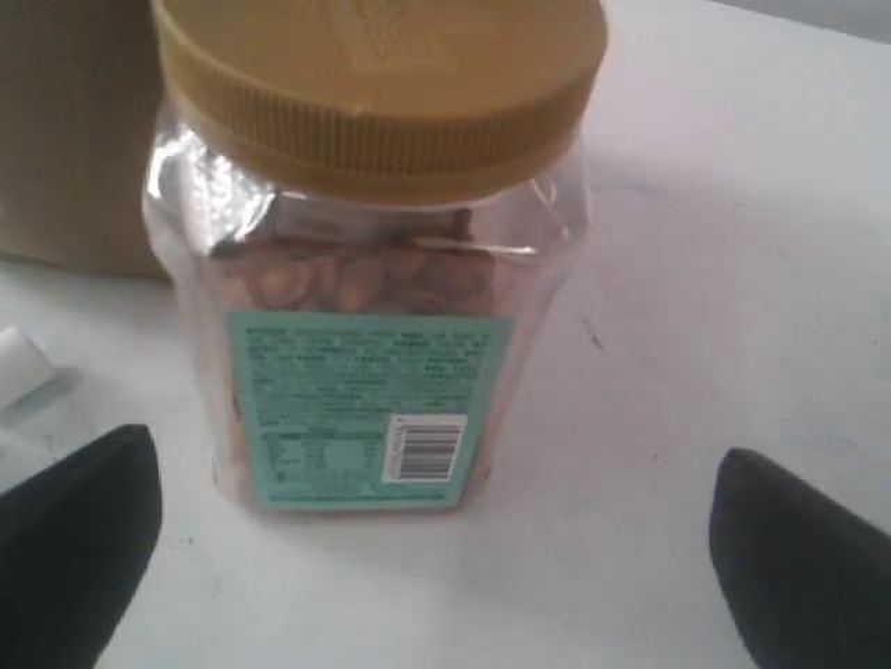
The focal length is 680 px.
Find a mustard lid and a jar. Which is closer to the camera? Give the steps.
Mustard lid: pixel (366, 101), depth ≈ 11.5 cm
Jar: pixel (344, 363), depth ≈ 15.4 cm
Comparison: 11.5 < 15.4
Closer to the camera: mustard lid
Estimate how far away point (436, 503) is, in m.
0.212
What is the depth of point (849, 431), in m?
0.273
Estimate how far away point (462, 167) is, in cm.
12.4
